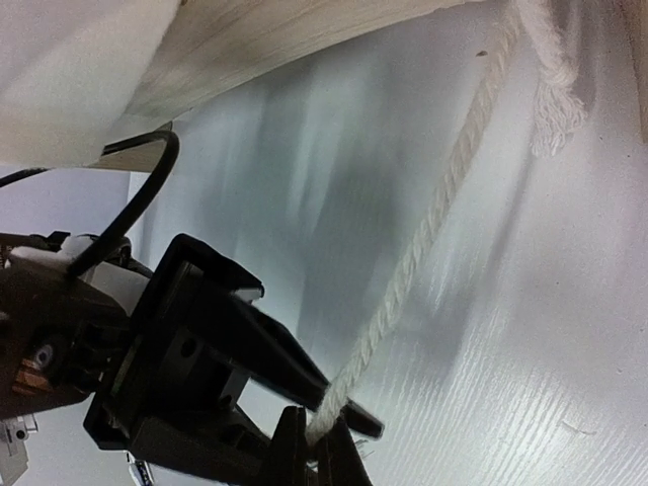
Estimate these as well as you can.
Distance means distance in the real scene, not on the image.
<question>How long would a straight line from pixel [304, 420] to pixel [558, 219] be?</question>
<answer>11.4 centimetres</answer>
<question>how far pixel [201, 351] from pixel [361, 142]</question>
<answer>13.3 centimetres</answer>
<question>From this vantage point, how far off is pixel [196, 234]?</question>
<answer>34.9 centimetres</answer>
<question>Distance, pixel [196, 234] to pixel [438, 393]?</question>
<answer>28.3 centimetres</answer>
